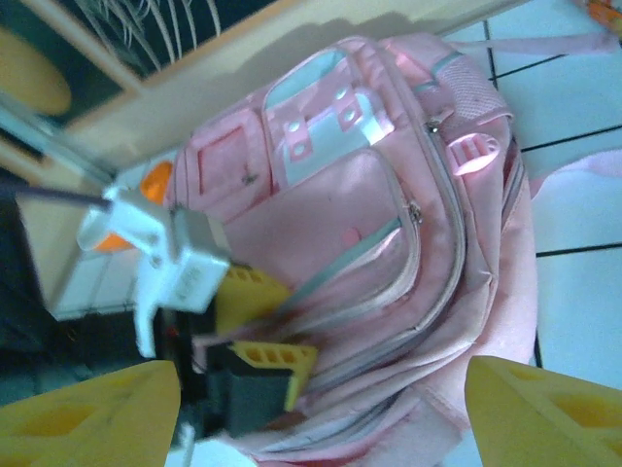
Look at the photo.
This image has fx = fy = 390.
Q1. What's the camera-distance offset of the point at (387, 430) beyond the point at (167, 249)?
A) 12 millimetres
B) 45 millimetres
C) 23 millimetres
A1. B) 45 millimetres

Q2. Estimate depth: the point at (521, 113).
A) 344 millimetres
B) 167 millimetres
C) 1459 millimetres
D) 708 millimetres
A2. A) 344 millimetres

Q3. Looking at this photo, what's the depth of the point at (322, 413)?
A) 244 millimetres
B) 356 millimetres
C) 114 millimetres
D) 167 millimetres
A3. A) 244 millimetres

